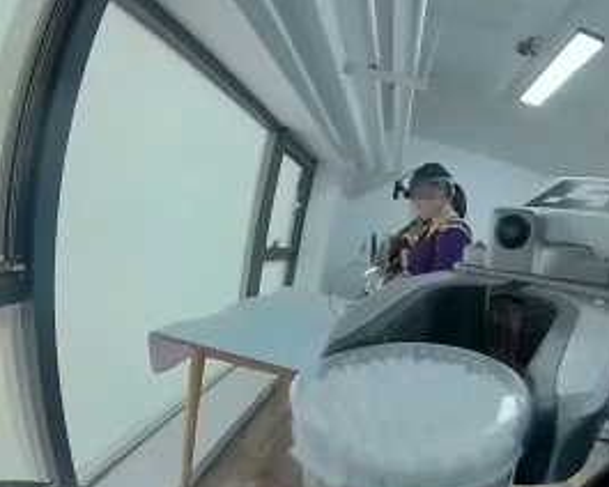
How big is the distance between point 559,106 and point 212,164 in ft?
13.022

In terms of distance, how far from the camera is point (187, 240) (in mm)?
1798

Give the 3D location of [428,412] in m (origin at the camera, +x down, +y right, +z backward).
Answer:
(0.041, 0.030, -0.074)

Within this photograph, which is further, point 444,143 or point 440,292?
point 444,143

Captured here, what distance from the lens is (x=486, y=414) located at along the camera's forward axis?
0.069 meters

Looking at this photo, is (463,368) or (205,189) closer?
(463,368)

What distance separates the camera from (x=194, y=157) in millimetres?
1737

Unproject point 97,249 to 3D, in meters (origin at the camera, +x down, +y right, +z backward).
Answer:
(-0.013, -0.725, -1.221)

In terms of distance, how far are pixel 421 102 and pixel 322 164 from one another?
1516 millimetres

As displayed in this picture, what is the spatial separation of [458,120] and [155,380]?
3954 millimetres

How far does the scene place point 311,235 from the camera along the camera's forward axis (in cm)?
347.9

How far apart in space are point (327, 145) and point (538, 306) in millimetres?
2814

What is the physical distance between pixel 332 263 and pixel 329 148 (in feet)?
4.031

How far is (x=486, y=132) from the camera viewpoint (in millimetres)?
3796

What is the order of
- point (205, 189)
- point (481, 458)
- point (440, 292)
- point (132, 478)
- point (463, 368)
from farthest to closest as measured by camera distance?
point (205, 189)
point (132, 478)
point (440, 292)
point (463, 368)
point (481, 458)

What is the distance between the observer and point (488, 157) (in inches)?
149.15

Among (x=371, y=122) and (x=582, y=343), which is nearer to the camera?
(x=582, y=343)

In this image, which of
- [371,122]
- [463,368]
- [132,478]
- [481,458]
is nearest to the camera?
[481,458]

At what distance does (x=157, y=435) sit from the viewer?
1.525 metres

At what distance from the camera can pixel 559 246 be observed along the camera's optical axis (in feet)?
0.438

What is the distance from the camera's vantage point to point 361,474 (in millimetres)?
63

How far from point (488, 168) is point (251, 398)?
3551 millimetres

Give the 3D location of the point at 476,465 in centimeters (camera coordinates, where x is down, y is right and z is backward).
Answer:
(4.7, 3.6, -5.8)
